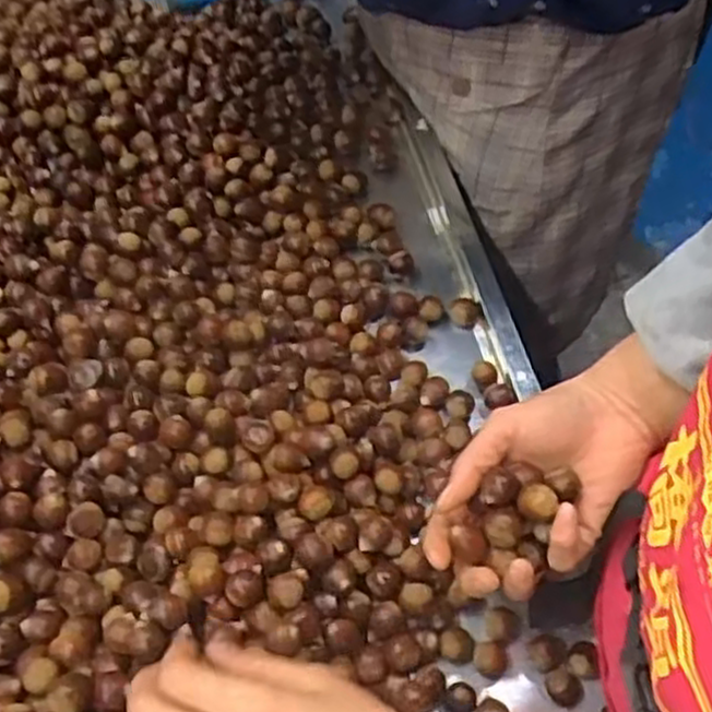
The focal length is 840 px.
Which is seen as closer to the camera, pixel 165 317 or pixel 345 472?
pixel 345 472

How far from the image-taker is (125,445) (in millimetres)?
592

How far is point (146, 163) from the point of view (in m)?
0.745

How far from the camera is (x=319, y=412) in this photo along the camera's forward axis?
0.606 meters

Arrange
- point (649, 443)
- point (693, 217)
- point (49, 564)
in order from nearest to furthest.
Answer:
point (649, 443) < point (49, 564) < point (693, 217)

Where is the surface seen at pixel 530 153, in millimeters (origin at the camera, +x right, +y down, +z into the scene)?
(145, -168, 710)

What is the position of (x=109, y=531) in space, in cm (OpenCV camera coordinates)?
(-16.5, 11.7, 55.4)

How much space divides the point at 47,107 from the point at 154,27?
0.516 feet

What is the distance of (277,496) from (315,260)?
219 mm

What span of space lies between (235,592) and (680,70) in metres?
0.553

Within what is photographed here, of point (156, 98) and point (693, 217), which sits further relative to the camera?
point (693, 217)

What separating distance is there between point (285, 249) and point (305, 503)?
0.779 feet

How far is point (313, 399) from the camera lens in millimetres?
616

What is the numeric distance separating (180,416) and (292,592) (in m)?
0.160

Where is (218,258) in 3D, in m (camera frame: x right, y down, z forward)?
(-0.112, -0.079, 0.687)

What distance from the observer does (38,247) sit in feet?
2.221

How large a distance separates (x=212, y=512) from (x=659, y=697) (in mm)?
316

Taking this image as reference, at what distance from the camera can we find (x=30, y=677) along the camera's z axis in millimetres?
457

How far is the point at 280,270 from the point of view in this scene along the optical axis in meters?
0.692

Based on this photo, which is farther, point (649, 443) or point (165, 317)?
point (165, 317)

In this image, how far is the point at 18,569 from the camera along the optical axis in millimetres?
517

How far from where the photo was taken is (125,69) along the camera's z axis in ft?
2.588

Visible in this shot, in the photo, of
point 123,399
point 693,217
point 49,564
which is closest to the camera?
point 49,564
